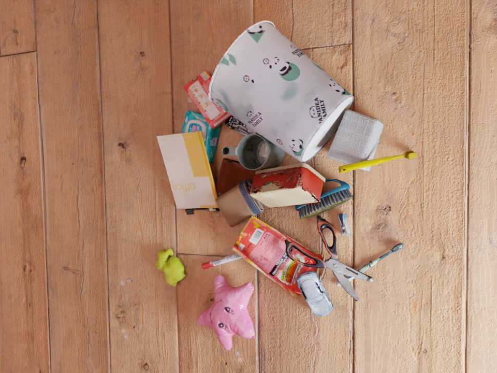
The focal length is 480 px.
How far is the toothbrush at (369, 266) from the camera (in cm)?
110.1
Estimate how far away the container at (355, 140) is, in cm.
106.3
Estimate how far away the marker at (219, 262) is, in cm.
124.9
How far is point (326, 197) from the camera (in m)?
1.091
